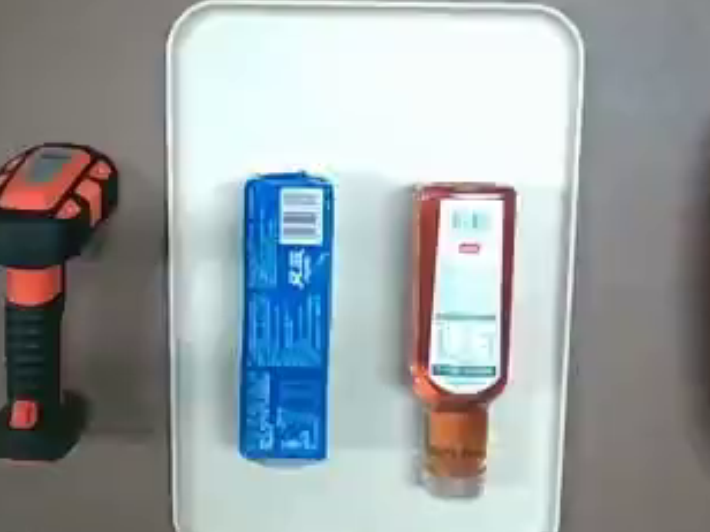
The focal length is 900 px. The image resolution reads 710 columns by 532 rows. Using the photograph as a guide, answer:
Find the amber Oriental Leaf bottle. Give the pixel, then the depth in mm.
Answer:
(462, 328), 538 mm

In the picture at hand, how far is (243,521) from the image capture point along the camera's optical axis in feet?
2.033

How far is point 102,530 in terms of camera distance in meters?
0.621

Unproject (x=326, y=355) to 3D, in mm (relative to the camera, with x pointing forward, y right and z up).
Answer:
(547, -18, -55)

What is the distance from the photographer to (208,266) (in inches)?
23.43

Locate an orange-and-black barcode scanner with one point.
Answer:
(35, 293)

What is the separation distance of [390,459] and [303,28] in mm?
294

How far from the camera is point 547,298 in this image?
597 mm

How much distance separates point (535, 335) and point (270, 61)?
252mm

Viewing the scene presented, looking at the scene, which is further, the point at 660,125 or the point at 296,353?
the point at 660,125

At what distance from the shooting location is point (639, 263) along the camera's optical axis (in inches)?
23.41

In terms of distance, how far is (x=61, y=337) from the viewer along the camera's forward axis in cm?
54.7

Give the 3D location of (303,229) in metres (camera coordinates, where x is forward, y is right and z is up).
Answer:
(0.535, -0.031, 0.022)

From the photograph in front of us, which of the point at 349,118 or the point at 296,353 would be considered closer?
the point at 296,353

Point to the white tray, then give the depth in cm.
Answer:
[374, 90], 57.9 cm

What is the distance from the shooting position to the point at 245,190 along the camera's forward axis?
1.768 feet

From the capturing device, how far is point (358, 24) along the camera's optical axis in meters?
0.573

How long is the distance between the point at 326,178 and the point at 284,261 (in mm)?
77

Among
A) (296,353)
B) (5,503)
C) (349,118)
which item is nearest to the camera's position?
(296,353)

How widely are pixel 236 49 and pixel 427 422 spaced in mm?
271

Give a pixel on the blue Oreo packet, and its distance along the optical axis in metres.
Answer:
(282, 316), 0.542 metres
